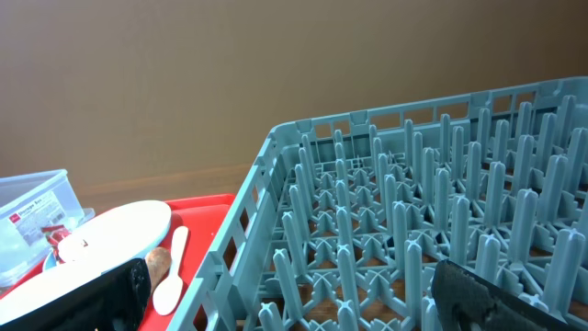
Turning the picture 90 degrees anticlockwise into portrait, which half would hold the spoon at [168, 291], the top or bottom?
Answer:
bottom
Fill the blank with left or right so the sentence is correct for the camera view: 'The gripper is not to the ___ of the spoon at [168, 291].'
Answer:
left
